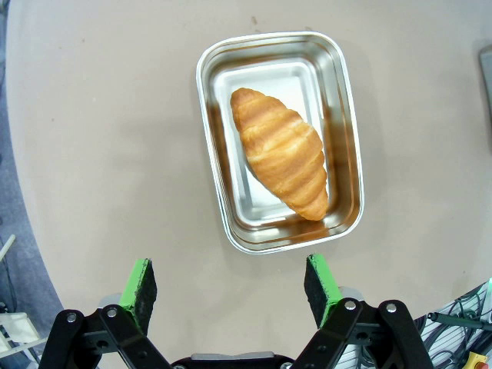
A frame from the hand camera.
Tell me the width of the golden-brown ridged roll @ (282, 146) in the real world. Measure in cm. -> 7.1 cm
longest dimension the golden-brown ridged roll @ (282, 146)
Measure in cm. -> About 13.2 cm, I think.
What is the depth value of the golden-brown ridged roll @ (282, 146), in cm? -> Maybe 24.9 cm.
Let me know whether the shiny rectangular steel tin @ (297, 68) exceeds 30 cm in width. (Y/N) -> N.
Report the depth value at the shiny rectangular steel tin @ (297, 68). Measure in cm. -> It's 26.7 cm away.
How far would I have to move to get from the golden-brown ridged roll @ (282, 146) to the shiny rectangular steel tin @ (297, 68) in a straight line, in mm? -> I'd say 90 mm.
